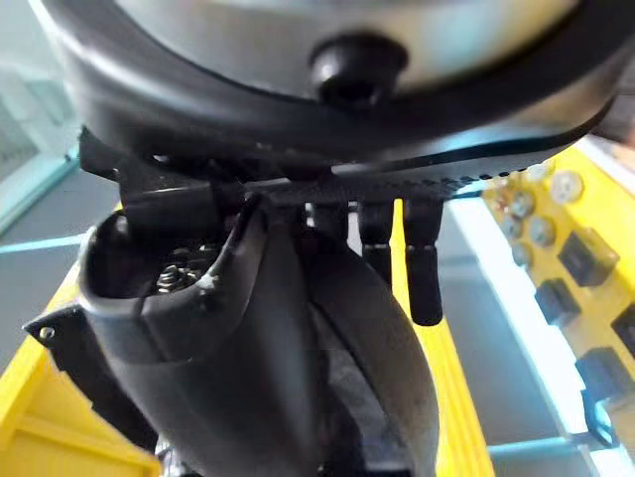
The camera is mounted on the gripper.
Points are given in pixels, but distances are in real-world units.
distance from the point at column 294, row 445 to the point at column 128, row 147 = 7.8 centimeters
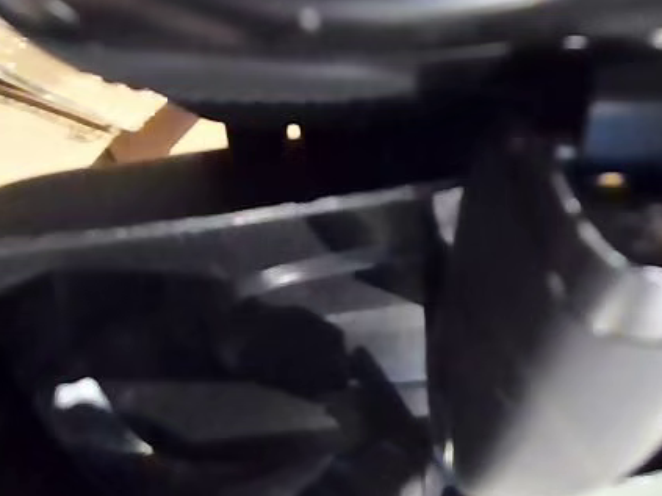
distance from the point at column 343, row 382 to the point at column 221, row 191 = 7.2 centimeters
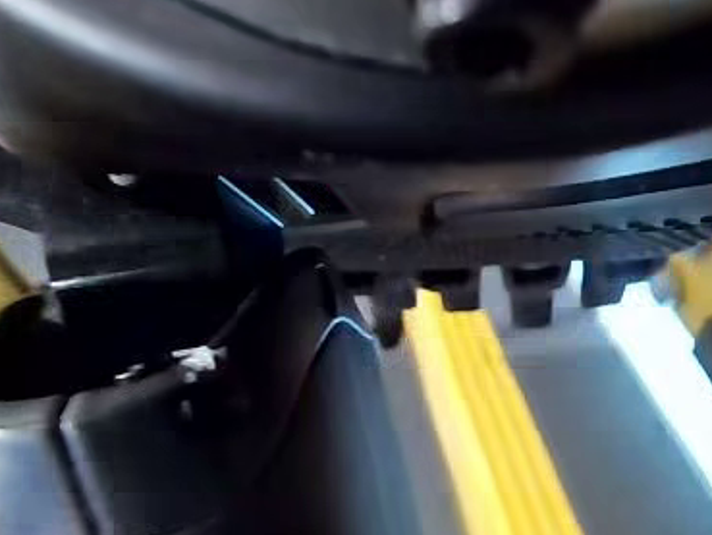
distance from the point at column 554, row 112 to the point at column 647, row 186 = 1.8 centimeters
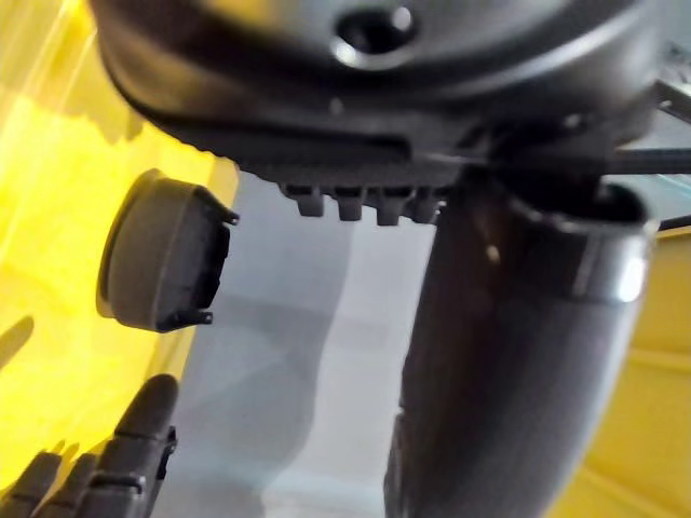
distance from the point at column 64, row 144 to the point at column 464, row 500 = 22.8 centimeters
